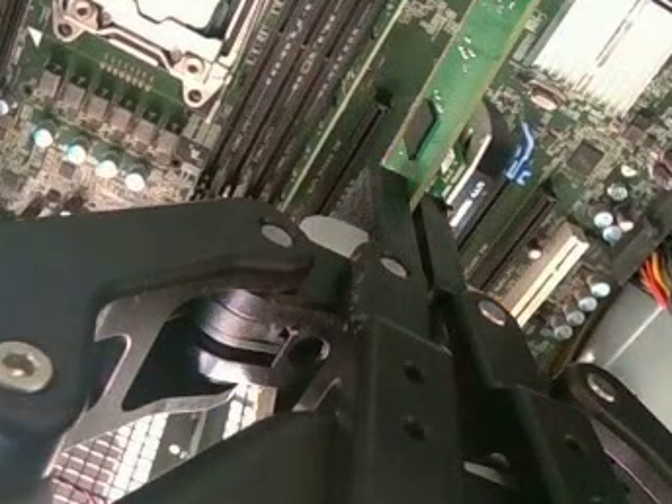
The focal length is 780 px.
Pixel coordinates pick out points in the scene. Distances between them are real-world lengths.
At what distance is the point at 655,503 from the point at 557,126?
23.1cm

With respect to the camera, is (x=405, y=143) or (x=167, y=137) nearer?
(x=405, y=143)

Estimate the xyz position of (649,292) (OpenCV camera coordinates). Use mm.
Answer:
(130, 17, 318)

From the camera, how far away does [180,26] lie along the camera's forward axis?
297 millimetres

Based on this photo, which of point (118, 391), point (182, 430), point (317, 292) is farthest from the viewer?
point (182, 430)

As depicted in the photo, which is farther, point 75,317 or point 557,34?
point 557,34

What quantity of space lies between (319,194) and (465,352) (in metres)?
0.222

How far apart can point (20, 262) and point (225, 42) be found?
23.1cm

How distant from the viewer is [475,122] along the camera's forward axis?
27.2 centimetres

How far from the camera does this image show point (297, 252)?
11.9cm

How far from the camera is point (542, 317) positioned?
36.3cm

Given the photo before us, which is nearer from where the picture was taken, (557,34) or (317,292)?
(317,292)

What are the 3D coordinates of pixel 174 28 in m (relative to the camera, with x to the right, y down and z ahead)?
(-0.062, -0.086, 0.297)

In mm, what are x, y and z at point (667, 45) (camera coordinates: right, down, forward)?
(124, -77, 289)

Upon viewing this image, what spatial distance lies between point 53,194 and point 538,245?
0.215m

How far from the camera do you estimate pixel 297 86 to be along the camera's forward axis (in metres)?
0.312

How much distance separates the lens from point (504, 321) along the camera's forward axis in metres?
0.132

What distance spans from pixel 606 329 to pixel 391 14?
0.569ft

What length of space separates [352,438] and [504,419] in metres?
0.029

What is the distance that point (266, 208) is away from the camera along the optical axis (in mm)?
124

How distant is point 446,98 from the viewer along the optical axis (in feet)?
0.560

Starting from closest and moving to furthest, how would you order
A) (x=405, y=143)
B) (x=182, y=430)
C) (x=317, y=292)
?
(x=317, y=292), (x=405, y=143), (x=182, y=430)

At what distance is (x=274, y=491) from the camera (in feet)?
0.256
